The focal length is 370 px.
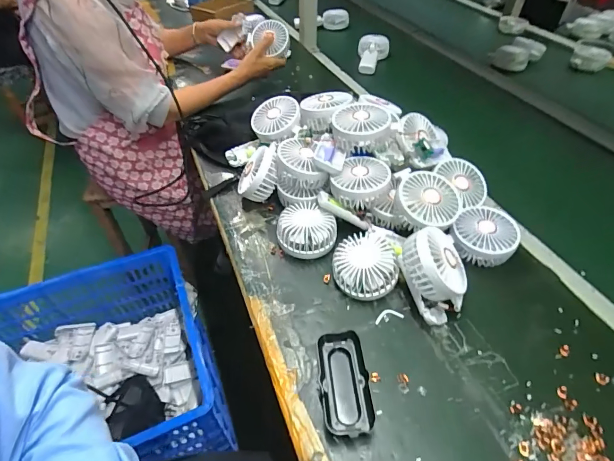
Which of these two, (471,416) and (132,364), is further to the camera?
(132,364)

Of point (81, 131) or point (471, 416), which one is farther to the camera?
point (81, 131)

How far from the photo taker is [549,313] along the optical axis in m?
0.468

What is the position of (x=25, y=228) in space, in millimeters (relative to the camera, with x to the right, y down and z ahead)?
(-1350, -10, 1783)

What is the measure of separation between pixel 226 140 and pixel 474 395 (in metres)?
0.574

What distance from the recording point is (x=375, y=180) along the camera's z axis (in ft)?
1.740

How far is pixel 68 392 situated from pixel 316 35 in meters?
1.217

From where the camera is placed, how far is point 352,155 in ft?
1.887

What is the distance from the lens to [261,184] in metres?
0.584

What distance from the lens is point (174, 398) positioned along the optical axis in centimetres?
92.8

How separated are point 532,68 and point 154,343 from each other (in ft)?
4.201

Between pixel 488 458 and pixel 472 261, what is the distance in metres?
0.244

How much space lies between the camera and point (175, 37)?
964mm

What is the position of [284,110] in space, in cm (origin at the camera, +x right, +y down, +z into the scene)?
(-3.8, -20.5, 63.3)

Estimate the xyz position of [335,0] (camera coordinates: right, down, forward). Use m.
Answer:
(0.106, -0.869, 1.402)

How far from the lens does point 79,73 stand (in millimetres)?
698

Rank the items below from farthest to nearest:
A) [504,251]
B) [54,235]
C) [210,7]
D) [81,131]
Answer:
[54,235] > [210,7] > [81,131] > [504,251]

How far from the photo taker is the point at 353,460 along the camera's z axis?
1.227ft

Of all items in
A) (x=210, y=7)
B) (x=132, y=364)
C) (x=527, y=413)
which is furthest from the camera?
(x=210, y=7)

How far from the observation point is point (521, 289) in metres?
0.491

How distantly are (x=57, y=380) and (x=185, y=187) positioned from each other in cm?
65.4

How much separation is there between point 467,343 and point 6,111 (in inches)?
79.60

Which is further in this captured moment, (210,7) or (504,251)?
(210,7)
